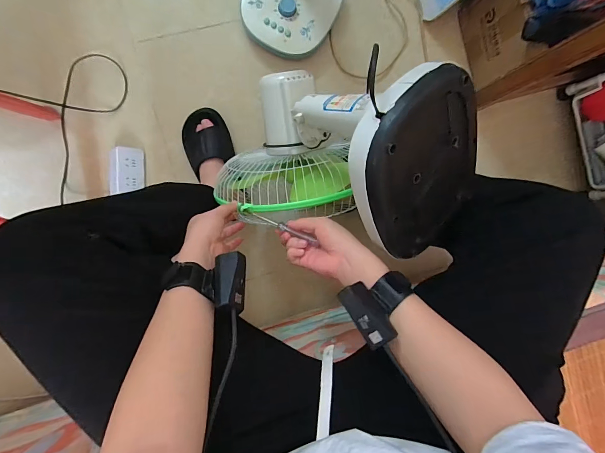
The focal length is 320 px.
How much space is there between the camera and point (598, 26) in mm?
501

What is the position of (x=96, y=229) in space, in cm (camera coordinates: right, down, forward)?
(-24.7, 0.4, 38.7)

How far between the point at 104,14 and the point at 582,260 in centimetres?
99.8

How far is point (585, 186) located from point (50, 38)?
1.33 m

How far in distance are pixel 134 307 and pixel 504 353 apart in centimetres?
48.3

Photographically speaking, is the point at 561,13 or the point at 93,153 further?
the point at 93,153

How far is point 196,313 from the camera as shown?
344 mm

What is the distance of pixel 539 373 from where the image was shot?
15.83 inches

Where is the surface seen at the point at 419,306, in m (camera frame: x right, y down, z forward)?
(0.131, 0.089, 0.360)

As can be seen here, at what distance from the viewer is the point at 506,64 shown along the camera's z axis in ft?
2.33

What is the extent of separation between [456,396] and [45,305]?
42.6cm

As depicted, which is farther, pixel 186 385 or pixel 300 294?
pixel 300 294

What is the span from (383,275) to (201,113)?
0.55 meters

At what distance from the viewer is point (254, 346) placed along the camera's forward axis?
1.362ft

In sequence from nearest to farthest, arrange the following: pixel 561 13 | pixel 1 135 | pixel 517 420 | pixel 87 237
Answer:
pixel 517 420
pixel 87 237
pixel 561 13
pixel 1 135

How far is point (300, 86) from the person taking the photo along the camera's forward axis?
520 mm

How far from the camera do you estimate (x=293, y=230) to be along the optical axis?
468 mm

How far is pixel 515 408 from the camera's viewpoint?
0.28 m

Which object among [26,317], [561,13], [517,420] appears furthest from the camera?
[561,13]

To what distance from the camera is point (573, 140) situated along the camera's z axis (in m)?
0.83

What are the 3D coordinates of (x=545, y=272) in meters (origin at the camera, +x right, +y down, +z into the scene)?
(0.316, 0.060, 0.420)

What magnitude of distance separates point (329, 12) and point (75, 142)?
64.4 cm

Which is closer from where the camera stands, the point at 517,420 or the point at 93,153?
the point at 517,420
